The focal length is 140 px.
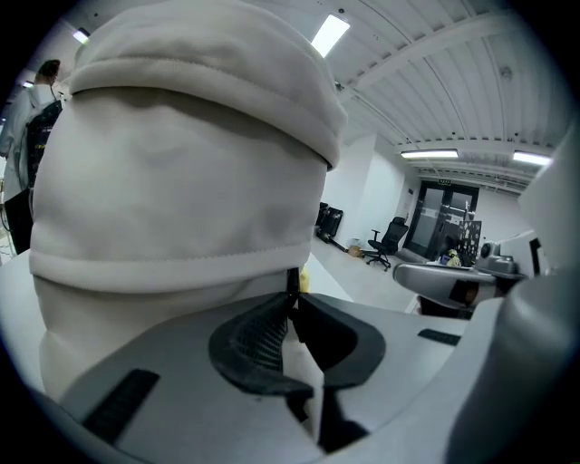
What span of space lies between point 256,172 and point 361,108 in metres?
3.04

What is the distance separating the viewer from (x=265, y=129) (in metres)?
0.10

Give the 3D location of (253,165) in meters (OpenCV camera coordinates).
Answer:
(-0.030, -0.049, 0.101)

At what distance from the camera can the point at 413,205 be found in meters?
3.37

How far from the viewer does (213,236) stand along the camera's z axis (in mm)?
93

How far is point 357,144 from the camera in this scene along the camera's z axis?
286.3 cm

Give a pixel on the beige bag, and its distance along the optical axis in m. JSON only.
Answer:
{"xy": [181, 181], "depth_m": 0.077}

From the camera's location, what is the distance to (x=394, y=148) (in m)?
2.60

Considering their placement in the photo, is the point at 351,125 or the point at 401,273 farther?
the point at 351,125

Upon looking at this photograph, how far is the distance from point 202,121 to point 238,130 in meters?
0.03

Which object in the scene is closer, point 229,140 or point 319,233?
point 229,140

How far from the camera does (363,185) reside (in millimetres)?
2667

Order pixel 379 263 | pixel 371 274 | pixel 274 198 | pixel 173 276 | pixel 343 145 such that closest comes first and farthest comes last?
pixel 173 276 < pixel 274 198 < pixel 371 274 < pixel 379 263 < pixel 343 145

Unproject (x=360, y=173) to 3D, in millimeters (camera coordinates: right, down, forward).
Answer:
(1574, -1214, 2771)

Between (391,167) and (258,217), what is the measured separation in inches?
152.70

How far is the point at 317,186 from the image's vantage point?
125mm

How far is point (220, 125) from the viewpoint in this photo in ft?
0.28

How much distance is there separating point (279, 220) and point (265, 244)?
0.91 inches
